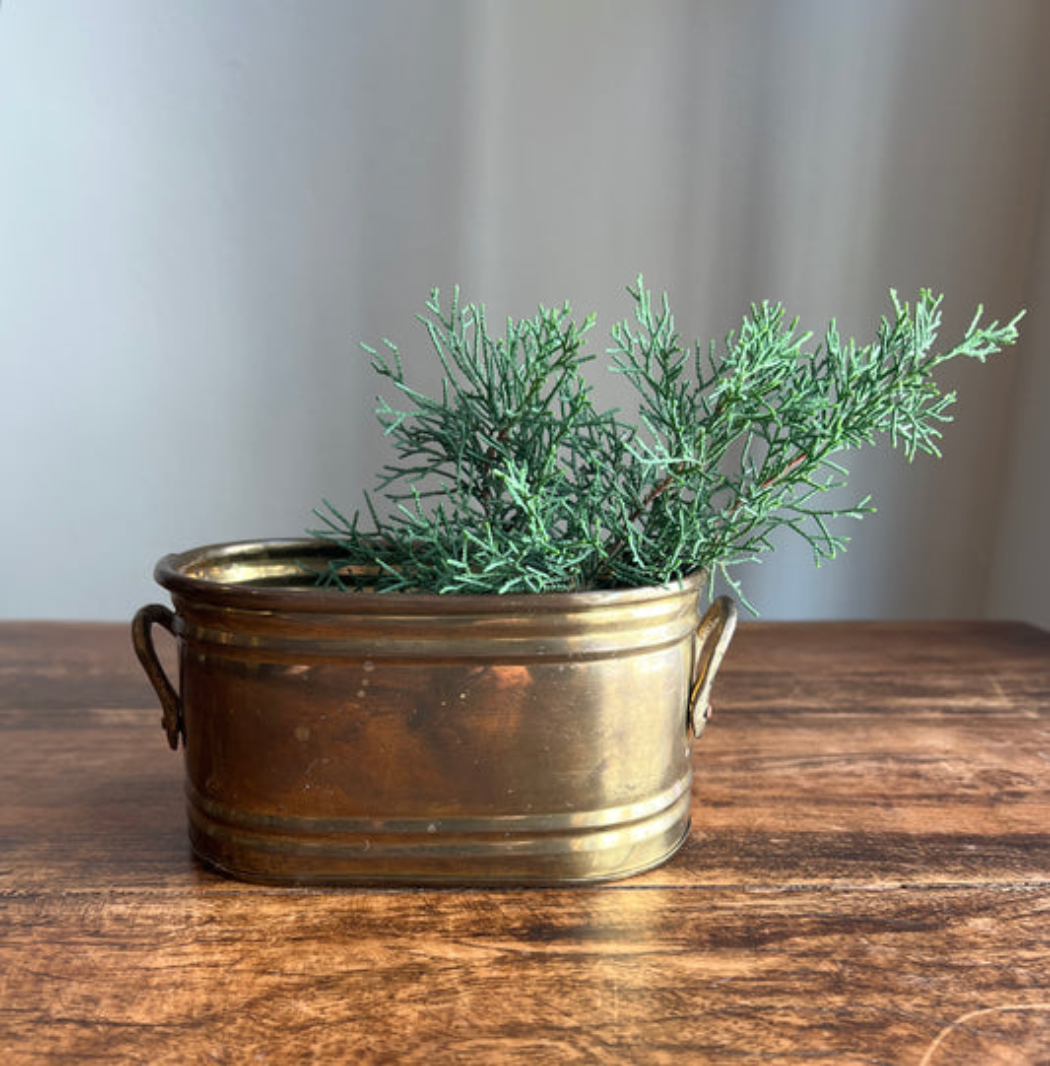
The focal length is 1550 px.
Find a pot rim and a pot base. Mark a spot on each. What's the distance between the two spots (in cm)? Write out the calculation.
Pot rim: at (363, 601), depth ~ 49.8 cm
Pot base: at (440, 848), depth ~ 51.8 cm
Offset across the image ~ 8.6 cm
Depth offset = 51.8 - 49.8 = 2.0 cm
Straight-line distance = sqrt(offset across the image**2 + depth offset**2) = sqrt(8.6**2 + 2.0**2) = 8.8 cm
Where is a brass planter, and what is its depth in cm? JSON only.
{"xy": [428, 724], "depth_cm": 51.0}
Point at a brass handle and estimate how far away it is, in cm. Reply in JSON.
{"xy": [156, 668], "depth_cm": 55.0}
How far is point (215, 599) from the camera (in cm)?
50.6
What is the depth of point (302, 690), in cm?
50.9
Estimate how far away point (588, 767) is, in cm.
51.9
